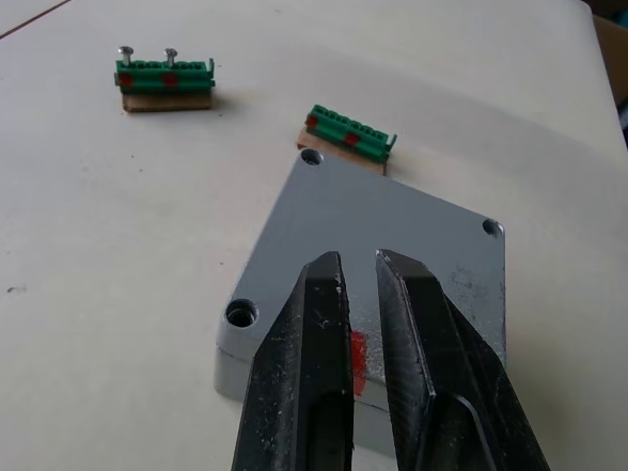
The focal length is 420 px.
(1) depth of the point at (166, 108)
In centimeters, please.
Solution: About 21.9 cm
(2) how about the point at (50, 362), is it farther than 11 cm from the camera
(Y/N)
Solution: Y
(3) Which of these is closer to the viewer: the point at (369, 73) or the point at (71, 320)?
Solution: The point at (71, 320)
(4) Tell me how far into the scene the point at (418, 79) sits, measured from the camera. In centimeters, please.
Solution: About 29.6 cm
(5) Tell me how far into the scene the point at (612, 239) sits, measured from the camera. In centimeters, please.
Solution: About 24.5 cm
(6) I'd like the distance from the camera to the point at (597, 275). In centimeters, please.
Solution: About 22.5 cm
(7) How far do you reckon the point at (71, 320) is from the point at (369, 73)? In centimeters, please.
Solution: About 23.3 cm
